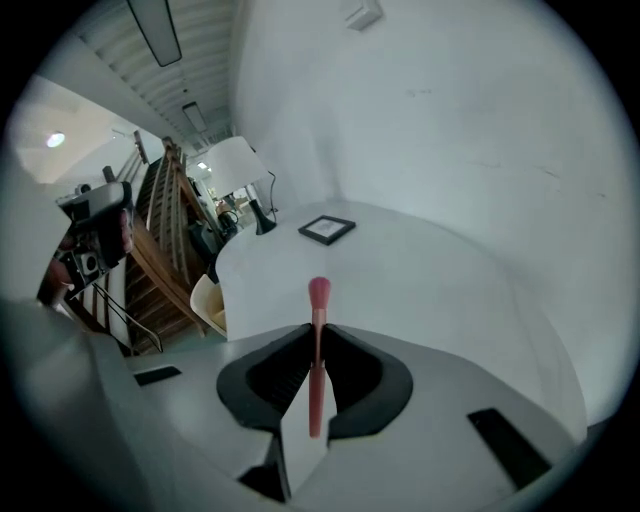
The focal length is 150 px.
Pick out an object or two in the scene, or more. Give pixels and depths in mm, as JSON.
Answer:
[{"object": "pink makeup brush", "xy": [317, 365], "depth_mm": 98}]

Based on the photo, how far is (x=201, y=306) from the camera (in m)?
0.489

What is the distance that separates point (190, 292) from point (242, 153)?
4.166 feet

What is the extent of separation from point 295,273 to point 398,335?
23.7cm

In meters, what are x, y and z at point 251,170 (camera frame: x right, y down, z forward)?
(-0.221, -0.274, 0.442)

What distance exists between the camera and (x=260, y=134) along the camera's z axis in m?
1.221

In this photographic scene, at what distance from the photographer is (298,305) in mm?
264

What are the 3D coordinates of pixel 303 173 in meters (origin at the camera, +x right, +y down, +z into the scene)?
(-0.091, -0.498, 0.880)

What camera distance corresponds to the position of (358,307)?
0.749 feet

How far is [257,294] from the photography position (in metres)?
0.315

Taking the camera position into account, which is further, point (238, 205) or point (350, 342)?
point (238, 205)

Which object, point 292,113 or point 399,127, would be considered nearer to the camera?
point 399,127

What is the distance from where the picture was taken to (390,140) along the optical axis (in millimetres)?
326

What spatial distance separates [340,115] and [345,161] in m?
0.168

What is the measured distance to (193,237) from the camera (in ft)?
6.140

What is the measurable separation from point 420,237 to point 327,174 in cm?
52.9

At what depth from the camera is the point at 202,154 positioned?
3.291 meters

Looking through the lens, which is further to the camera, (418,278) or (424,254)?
(424,254)
